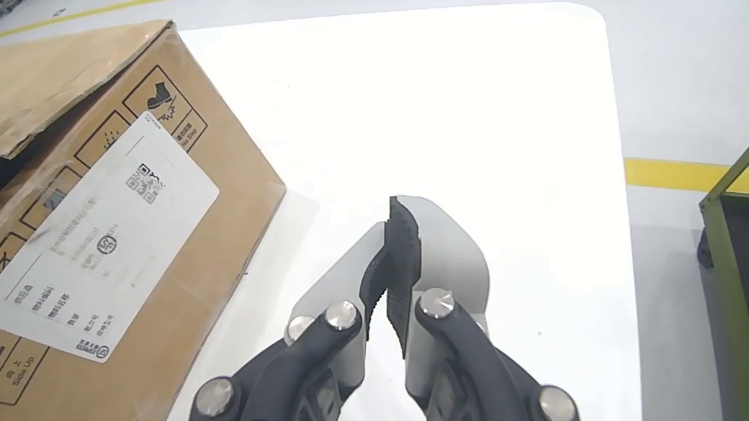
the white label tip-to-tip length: 13.2 centimetres.
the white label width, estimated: 7.4 centimetres.
